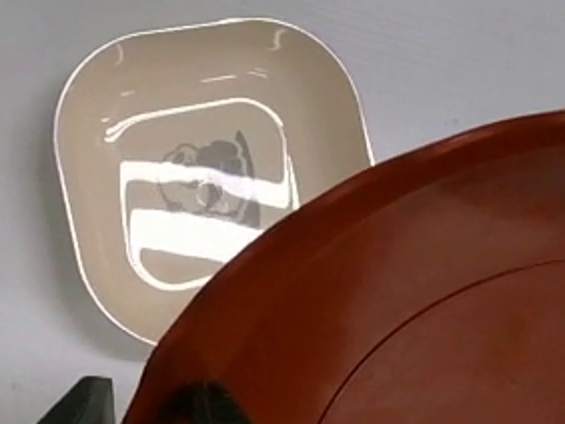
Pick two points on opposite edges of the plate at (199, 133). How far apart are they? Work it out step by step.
True size ≈ 14.8 cm
Edges: (72, 239), (316, 38)
Size in pixels = √((316 − 72)² + (239 − 38)²) = 316 px
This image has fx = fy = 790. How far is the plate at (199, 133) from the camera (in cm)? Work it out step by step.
Depth = focal length × true size / size in pixels = 790 × 14.8 / 316 = 37.0 cm
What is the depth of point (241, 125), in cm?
38.6
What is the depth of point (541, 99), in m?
0.421
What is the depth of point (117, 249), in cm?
37.3
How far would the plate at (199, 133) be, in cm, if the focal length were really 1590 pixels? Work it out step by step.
Depth = focal length × true size / size in pixels = 1590 × 14.8 / 316 = 74.5 cm
